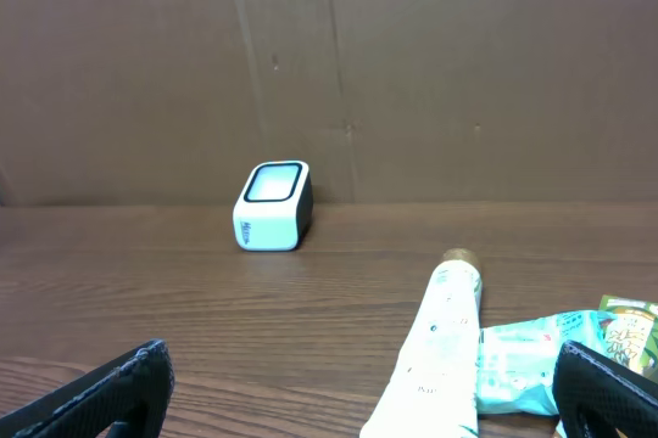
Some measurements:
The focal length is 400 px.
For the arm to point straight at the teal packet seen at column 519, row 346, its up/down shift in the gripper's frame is 13.9 centimeters down.
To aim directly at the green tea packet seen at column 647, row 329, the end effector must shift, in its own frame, down.
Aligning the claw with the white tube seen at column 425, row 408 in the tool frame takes 4.2 centimeters right and 14.9 centimeters down.
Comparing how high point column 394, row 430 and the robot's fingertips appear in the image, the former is lower.
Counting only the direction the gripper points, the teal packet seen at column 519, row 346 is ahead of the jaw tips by 15.7 centimeters.
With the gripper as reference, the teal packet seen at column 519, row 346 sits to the right.
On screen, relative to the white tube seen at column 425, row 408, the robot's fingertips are higher.
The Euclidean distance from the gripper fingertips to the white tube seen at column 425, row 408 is 19.0 centimeters.
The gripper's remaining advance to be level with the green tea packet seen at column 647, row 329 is 13.8 centimeters.
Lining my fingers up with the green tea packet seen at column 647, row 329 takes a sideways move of 19.3 centimeters right.
